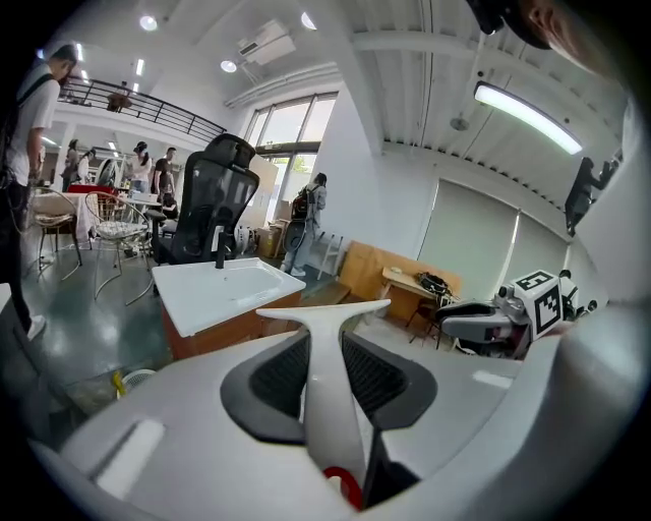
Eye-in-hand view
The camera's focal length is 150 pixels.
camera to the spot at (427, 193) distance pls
Approximately 2.15 meters.

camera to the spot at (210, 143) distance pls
Approximately 0.57 meters.

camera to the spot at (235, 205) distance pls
Approximately 0.91 meters.

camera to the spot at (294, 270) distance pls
Approximately 2.22 meters.

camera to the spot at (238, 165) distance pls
Approximately 0.71 meters.

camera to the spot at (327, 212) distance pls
Approximately 2.84 meters.

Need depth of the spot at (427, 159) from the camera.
Approximately 2.06 meters.

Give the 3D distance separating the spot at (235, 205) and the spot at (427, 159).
Best guess: 2.94 meters.

